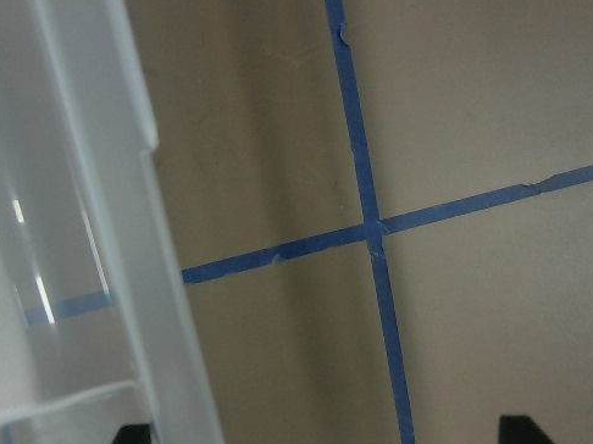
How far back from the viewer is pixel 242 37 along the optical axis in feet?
0.991

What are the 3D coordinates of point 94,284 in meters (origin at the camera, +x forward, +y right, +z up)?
(0.305, -0.110, -0.034)

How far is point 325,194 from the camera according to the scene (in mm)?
329

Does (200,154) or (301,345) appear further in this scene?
(301,345)

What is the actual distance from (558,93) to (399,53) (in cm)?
10.8

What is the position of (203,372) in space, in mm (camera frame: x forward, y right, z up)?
(329, -54, -88)

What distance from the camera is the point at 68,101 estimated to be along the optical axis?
28.6cm

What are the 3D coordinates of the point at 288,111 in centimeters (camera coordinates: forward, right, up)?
(31.5, -0.4, 6.1)

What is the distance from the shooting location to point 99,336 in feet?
1.018

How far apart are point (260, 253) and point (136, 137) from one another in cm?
9.4

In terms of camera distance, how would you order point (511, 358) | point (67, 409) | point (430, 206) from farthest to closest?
point (511, 358) → point (430, 206) → point (67, 409)

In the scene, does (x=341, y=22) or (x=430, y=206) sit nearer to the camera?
(x=341, y=22)

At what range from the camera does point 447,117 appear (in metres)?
0.340

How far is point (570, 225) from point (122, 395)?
0.979 ft

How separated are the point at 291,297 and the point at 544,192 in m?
0.176

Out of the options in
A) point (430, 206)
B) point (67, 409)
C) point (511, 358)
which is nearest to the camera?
point (67, 409)

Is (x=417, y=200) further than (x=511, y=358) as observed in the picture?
No

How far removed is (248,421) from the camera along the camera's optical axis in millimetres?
341

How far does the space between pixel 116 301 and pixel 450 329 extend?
0.679 feet

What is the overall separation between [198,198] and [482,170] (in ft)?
0.570

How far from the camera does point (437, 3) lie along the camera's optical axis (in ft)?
1.069

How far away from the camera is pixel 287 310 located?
0.335 m

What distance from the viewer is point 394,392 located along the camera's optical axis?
0.363 meters
